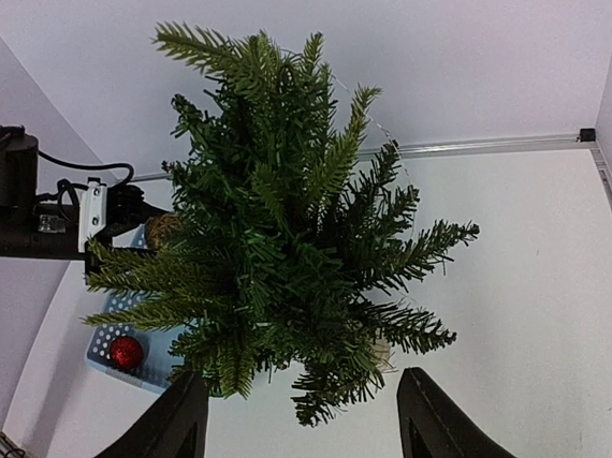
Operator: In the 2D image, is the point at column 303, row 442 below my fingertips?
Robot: Yes.
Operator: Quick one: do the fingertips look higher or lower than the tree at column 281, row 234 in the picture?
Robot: In the picture, the fingertips appear lower than the tree at column 281, row 234.
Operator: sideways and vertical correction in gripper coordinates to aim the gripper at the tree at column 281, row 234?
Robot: It's 1.1 centimetres left and 2.0 centimetres down in the gripper's frame.
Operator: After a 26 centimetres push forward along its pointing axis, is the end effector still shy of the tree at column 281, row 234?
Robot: No.
